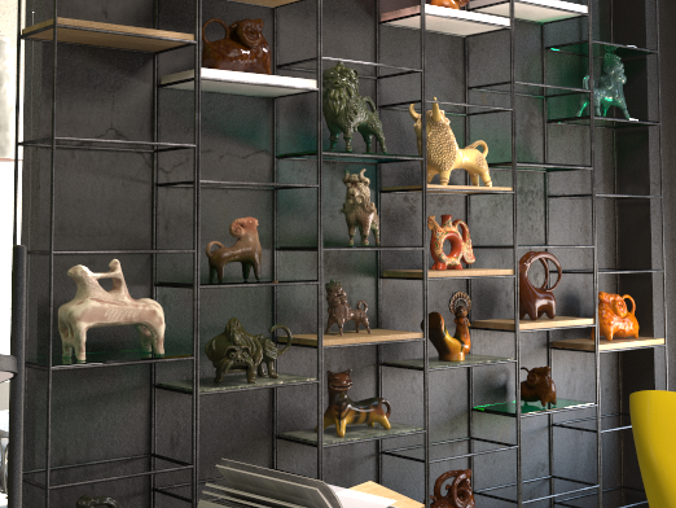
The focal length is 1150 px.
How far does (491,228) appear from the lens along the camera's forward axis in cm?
492

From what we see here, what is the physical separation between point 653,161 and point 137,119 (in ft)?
8.60

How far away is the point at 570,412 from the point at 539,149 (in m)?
1.19

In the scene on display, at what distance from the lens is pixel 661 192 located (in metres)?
5.23

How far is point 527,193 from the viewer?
5.06 metres

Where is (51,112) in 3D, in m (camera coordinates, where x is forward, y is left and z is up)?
(3.65, 0.92, 0.45)

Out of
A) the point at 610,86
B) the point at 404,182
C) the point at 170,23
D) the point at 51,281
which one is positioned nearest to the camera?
the point at 51,281

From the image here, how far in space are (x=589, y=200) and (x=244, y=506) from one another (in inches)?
103

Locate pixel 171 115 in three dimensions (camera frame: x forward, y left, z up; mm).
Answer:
(3926, 572, 475)

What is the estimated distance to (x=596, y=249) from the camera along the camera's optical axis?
493 cm

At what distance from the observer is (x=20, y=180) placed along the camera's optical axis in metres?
3.66

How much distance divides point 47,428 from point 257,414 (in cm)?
96

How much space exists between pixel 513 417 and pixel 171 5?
232 cm

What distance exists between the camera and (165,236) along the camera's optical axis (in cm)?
392

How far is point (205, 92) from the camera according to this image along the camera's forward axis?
4011 millimetres

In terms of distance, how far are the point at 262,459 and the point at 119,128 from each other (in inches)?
50.7

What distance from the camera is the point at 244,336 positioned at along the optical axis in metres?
3.84

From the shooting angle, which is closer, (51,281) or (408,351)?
(51,281)

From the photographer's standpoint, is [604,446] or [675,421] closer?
[675,421]

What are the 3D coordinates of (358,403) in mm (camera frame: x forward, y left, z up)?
(4219, -74, -538)

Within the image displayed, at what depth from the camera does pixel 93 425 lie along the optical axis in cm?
377

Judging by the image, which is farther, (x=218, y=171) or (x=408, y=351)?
(x=408, y=351)

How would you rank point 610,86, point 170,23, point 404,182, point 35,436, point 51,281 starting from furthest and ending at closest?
point 610,86
point 404,182
point 170,23
point 35,436
point 51,281
